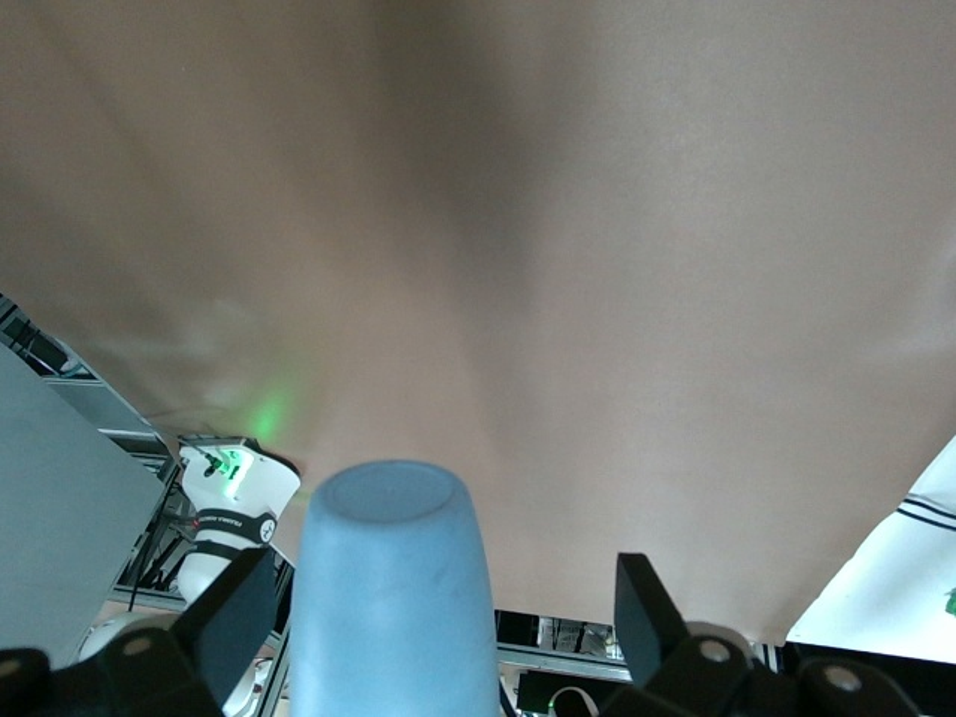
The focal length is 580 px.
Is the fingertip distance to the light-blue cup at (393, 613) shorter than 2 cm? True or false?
false

